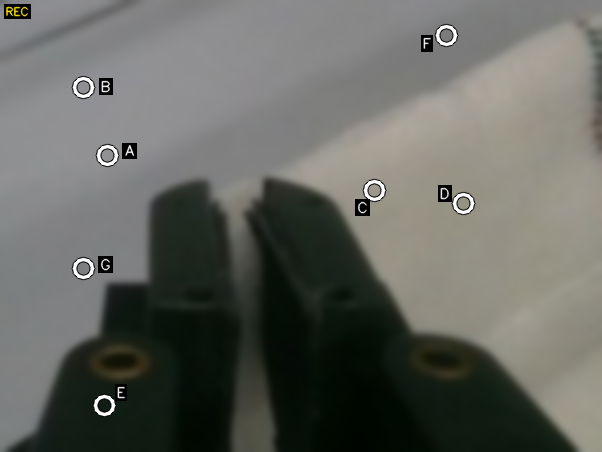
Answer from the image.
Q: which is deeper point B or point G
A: point B
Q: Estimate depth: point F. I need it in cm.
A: 26.7 cm
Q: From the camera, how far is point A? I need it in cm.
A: 19.3 cm
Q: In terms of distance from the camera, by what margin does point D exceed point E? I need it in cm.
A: 8.2 cm
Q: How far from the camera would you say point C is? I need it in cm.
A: 12.7 cm
